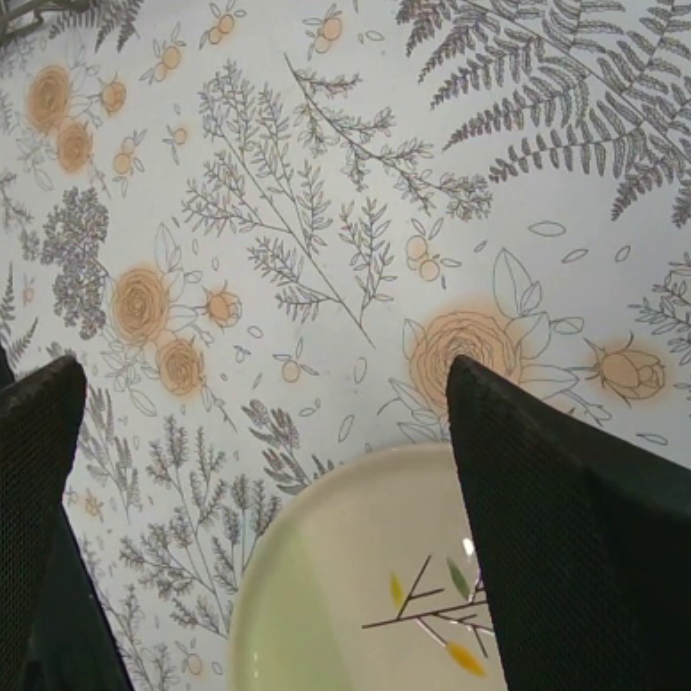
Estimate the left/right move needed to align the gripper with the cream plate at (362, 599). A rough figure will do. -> Right: 0.04 m
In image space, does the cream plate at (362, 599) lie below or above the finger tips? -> Below
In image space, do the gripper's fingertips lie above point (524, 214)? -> No
